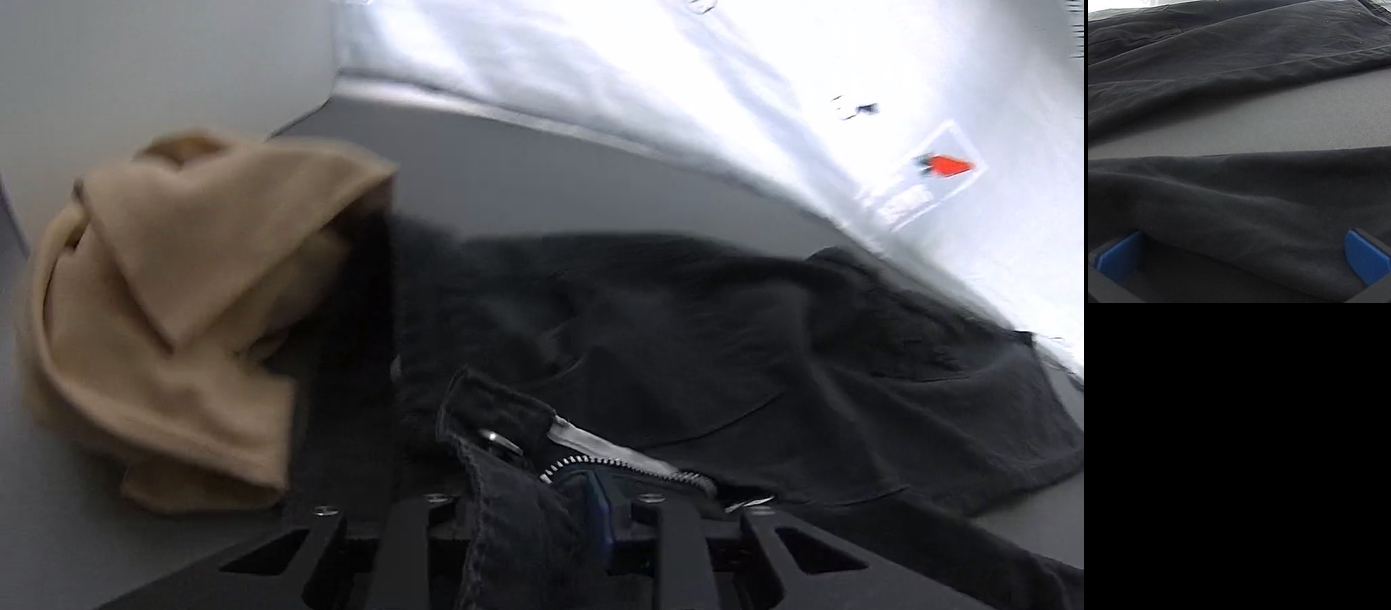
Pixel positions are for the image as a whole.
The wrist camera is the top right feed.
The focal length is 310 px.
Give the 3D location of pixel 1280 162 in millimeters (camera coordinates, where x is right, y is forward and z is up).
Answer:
(21, 158, -6)

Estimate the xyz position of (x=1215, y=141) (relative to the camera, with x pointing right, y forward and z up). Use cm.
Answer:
(-1.7, 21.9, 0.7)

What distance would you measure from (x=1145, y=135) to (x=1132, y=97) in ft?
0.136

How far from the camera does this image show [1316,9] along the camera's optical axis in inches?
16.27

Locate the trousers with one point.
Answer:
[1200,67]

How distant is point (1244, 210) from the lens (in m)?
0.135

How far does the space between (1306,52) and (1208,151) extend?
18.1cm

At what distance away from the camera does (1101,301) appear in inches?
2.45

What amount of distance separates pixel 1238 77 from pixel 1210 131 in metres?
0.063

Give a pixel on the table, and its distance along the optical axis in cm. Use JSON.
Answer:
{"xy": [1367, 109], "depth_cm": 25.0}

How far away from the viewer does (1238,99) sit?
0.846 ft

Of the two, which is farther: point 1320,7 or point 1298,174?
point 1320,7

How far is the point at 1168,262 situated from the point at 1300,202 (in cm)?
6.9

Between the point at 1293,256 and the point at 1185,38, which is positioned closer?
the point at 1293,256

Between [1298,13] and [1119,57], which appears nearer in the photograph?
[1119,57]

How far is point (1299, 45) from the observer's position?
33.4cm

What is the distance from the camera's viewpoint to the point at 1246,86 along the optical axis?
0.261 m

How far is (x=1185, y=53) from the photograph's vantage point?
31.6 centimetres

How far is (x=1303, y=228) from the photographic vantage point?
0.137 meters
